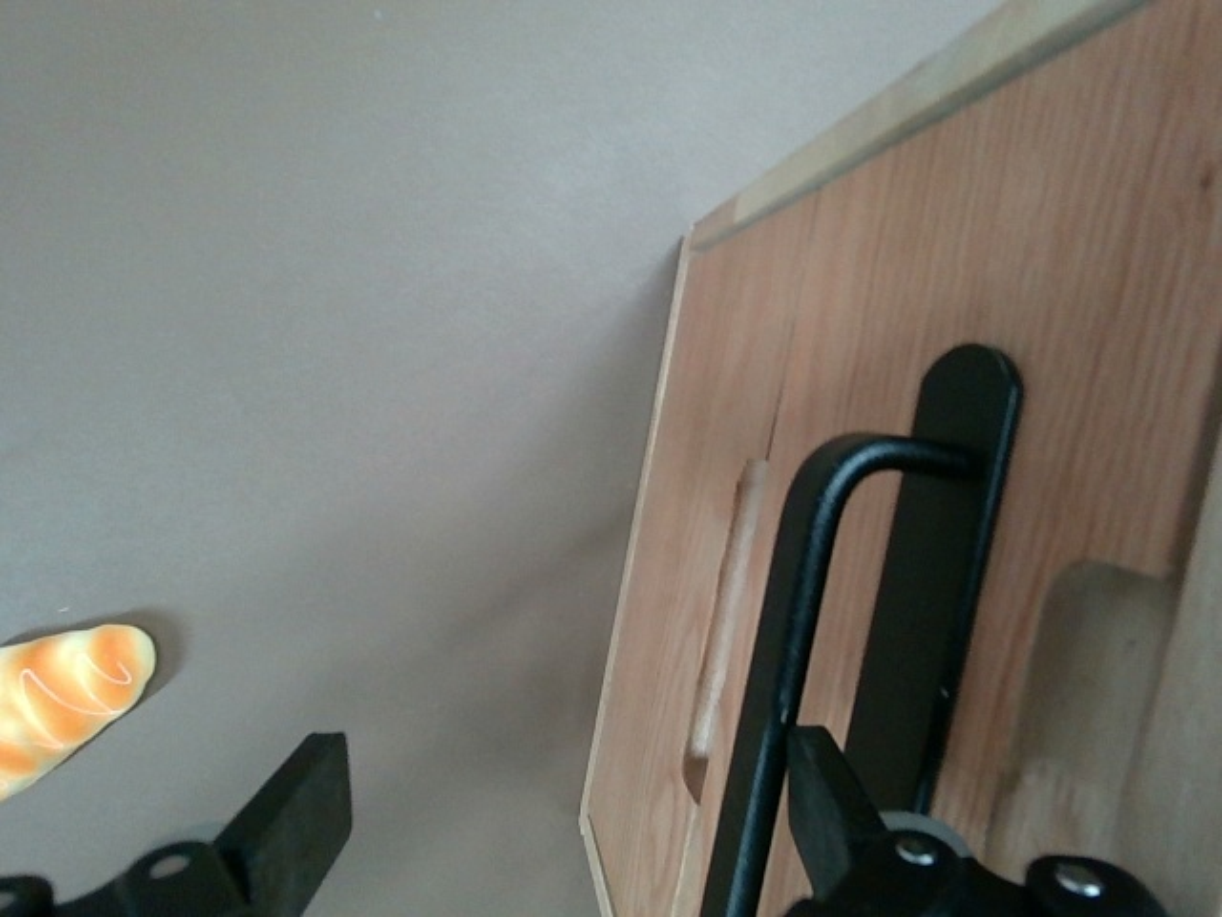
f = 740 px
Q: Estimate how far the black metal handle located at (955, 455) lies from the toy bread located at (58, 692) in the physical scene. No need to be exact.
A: 15 in
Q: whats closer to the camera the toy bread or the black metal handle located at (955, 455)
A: The black metal handle
